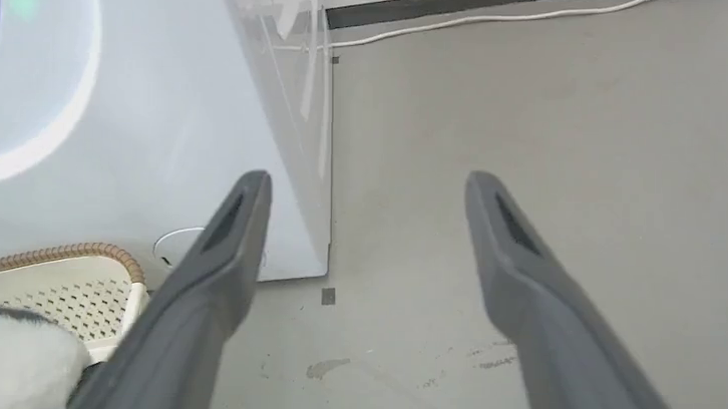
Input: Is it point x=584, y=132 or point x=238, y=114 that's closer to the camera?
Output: point x=238, y=114
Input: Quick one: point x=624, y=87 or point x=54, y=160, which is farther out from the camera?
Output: point x=624, y=87
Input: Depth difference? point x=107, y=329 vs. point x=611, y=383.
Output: 17.6 inches
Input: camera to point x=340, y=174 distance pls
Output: 28.3 inches
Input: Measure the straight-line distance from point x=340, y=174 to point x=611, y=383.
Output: 25.7 inches
